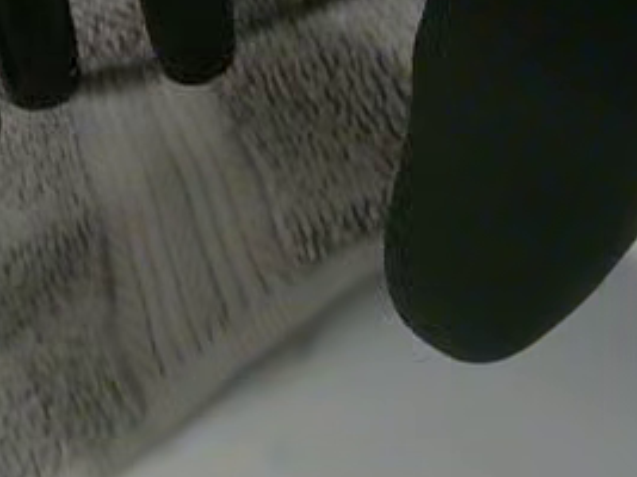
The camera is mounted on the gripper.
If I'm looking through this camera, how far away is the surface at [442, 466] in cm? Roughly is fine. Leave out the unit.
13

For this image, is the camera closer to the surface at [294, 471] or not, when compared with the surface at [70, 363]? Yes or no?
yes

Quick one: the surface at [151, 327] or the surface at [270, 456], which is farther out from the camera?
surface at [151, 327]

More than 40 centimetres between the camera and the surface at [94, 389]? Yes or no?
no

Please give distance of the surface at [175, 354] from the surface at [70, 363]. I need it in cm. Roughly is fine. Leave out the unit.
3

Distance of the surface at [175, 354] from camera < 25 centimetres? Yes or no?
yes

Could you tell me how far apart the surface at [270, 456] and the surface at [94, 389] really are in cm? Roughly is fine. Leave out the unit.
4

